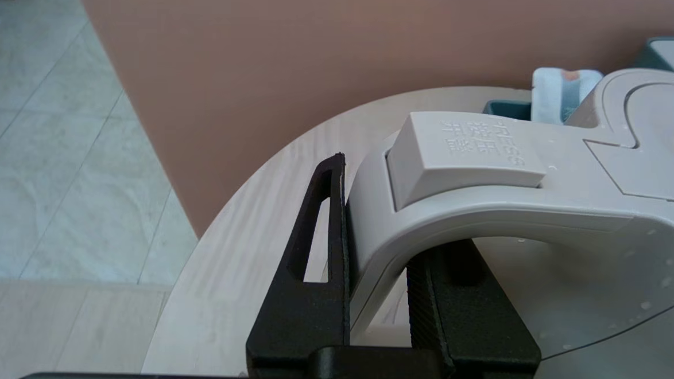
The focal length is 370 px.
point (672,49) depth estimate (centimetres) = 32.4
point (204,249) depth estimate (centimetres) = 27.5
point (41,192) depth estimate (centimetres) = 113.6
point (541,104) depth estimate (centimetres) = 34.4
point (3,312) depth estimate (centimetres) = 94.5
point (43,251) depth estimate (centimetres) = 103.5
